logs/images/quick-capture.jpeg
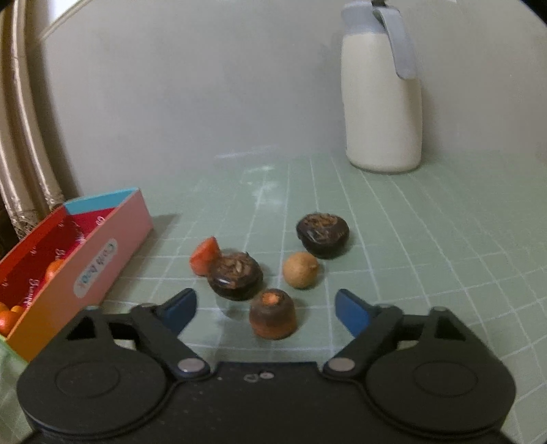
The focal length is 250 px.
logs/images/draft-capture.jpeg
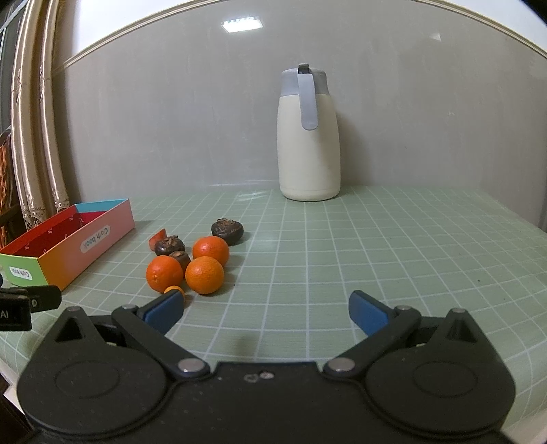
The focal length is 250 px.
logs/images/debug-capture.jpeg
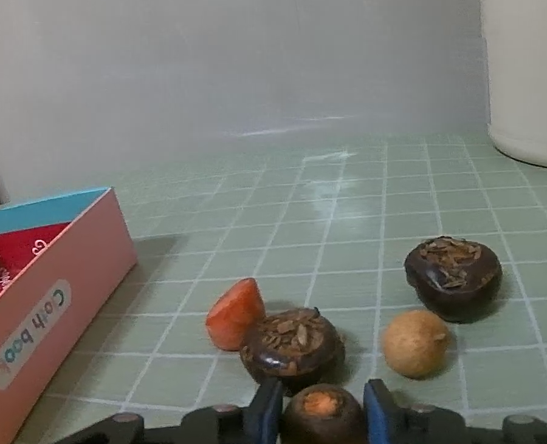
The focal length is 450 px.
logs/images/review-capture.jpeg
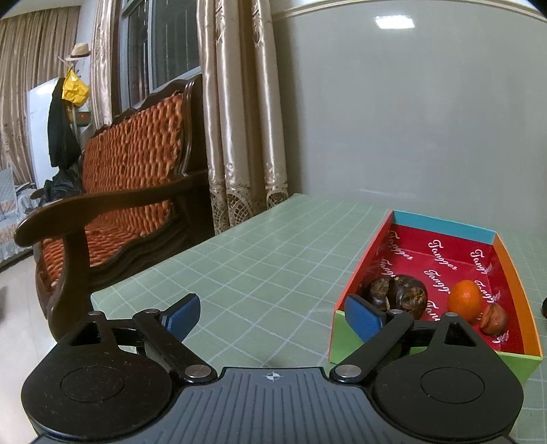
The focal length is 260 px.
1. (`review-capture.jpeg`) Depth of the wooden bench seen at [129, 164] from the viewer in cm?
Approx. 97 centimeters.
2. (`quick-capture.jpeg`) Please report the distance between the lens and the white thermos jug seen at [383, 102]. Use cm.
Approx. 29 centimeters.
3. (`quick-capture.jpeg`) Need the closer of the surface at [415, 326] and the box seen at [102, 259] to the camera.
The surface at [415, 326].
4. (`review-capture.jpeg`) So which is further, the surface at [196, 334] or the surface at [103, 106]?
The surface at [103, 106].
